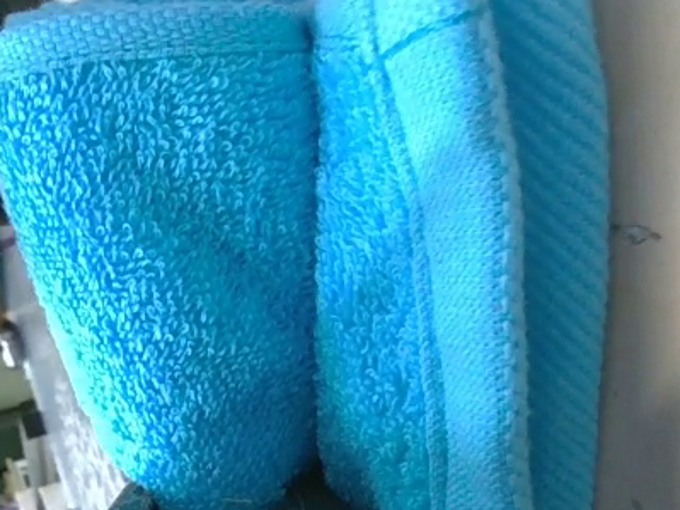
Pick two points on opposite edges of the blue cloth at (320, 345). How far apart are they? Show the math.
Physical size ~ 7.3 cm
Endpoints: (73, 387), (603, 299)
Size in pixels = sqrt((603 - 73)**2 + (387 - 299)**2) = 537 px
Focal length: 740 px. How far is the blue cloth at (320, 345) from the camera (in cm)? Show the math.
Depth = focal length * physical size / size in pixels = 740 * 7.3 / 537 = 10.1 cm
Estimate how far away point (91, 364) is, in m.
0.11
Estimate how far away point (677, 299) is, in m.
0.08
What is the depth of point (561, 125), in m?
0.08
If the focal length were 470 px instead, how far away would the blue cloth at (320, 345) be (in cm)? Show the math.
Depth = focal length * physical size / size in pixels = 470 * 7.3 / 537 = 6.4 cm
